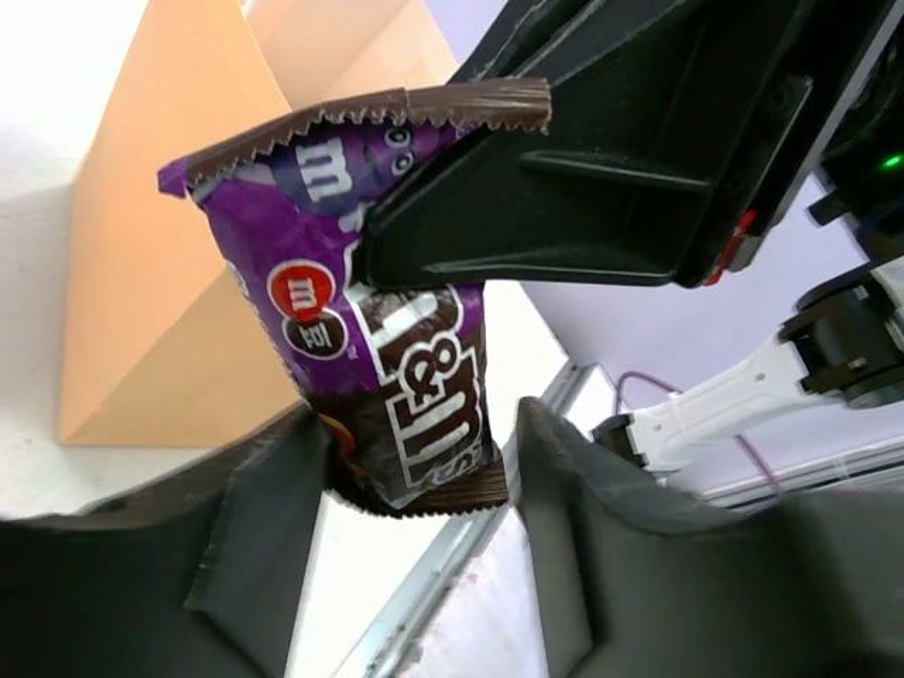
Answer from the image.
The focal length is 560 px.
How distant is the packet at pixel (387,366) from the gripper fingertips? The fingertips are 1.4 inches from the packet at pixel (387,366).
